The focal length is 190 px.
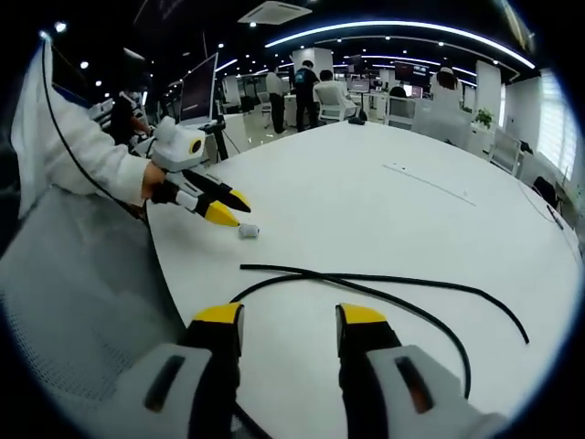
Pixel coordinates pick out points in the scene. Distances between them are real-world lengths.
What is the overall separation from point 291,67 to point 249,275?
6.752 meters

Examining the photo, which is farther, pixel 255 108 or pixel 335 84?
pixel 255 108

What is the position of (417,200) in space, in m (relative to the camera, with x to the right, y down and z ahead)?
(0.267, -0.042, 0.350)

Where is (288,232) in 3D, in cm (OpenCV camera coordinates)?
(-0.7, 2.0, 31.4)

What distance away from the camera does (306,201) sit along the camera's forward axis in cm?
37.9

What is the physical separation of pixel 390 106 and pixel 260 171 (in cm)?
247.0

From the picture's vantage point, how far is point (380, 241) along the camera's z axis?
27.7 centimetres

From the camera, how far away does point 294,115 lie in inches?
149.09

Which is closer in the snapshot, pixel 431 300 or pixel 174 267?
pixel 431 300

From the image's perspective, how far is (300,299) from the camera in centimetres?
21.9

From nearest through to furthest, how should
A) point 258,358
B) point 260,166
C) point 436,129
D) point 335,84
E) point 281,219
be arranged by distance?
1. point 258,358
2. point 281,219
3. point 260,166
4. point 436,129
5. point 335,84

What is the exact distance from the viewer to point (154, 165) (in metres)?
0.231

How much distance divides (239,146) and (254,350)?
218.0 cm

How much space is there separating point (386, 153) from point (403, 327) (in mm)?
563

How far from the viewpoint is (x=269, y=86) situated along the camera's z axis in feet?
10.240

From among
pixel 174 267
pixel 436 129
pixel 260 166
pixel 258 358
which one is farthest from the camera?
pixel 436 129

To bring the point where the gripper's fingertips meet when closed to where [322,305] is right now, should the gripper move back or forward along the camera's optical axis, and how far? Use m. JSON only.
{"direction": "forward", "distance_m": 0.085}

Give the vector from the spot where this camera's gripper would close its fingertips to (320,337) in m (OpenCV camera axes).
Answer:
(0.026, 0.064, 0.053)

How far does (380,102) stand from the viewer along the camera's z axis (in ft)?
13.467

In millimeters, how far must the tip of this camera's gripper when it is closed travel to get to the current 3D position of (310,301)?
98

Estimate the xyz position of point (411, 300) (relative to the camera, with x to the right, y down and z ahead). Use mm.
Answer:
(149, 100, 193)

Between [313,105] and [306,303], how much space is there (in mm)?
3627

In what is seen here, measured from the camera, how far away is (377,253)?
0.851ft

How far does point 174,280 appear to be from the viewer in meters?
0.250

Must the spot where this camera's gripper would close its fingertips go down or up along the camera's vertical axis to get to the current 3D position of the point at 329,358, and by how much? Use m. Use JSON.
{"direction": "down", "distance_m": 0.080}

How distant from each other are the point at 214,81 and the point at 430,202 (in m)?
0.679

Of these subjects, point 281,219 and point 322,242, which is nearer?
point 322,242
